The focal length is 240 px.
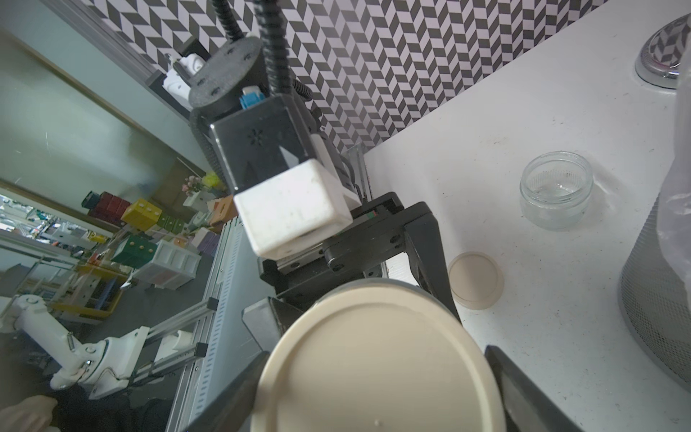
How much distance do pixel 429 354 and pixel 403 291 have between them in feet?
0.068

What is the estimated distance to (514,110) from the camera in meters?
0.491

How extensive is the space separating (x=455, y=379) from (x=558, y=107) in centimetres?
55.8

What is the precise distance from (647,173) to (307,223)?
1.603ft

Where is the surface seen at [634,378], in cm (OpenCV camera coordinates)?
(28.0, 14.7, 24.6)

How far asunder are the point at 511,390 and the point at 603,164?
0.449 metres

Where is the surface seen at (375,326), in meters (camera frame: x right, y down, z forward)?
(0.005, 0.030, 0.077)

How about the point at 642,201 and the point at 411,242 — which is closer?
the point at 411,242

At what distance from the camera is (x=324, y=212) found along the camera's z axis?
0.069 m

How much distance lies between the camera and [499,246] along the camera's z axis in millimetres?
374

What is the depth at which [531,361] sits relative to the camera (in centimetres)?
29.1

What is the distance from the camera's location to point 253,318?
133 millimetres

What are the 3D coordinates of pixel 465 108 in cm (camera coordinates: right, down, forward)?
(24.3, -25.2, 56.1)

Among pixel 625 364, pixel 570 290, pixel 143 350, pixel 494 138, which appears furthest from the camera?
pixel 143 350

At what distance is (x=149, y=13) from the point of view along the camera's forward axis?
1.472 ft

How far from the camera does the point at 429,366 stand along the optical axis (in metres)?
0.076

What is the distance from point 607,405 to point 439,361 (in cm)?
31.4

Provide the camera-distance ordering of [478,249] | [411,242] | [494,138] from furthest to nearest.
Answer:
[494,138] → [478,249] → [411,242]

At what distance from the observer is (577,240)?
0.329m

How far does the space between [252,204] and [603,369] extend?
380 mm

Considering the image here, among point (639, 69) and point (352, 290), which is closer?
point (352, 290)

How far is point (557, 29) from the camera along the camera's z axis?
564mm

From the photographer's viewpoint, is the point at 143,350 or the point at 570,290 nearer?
the point at 570,290
